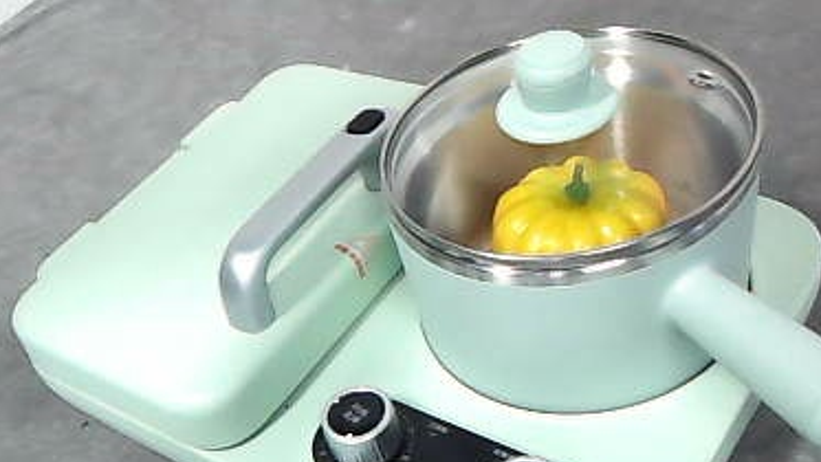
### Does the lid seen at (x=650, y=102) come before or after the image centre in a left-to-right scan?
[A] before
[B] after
B

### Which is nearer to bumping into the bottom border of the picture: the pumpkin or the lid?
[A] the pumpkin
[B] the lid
A

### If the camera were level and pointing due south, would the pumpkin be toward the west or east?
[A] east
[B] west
B

